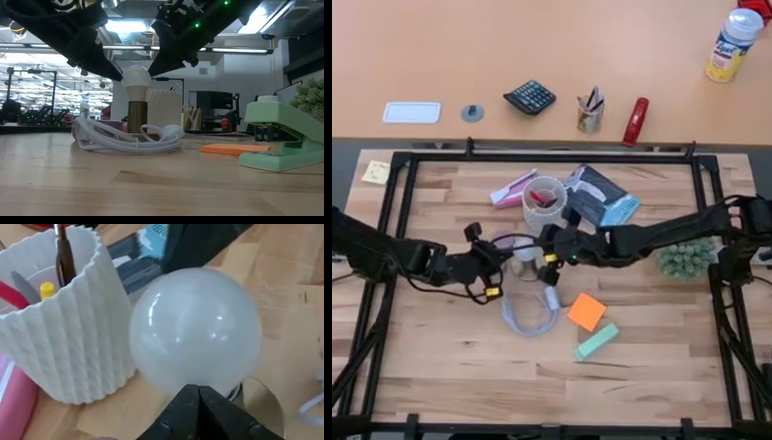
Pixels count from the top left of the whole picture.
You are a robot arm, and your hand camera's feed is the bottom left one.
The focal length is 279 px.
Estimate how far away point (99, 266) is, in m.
0.196
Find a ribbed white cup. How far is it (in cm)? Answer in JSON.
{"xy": [49, 321], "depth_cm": 18.3}
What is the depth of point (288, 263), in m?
0.321
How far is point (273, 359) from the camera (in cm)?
24.6
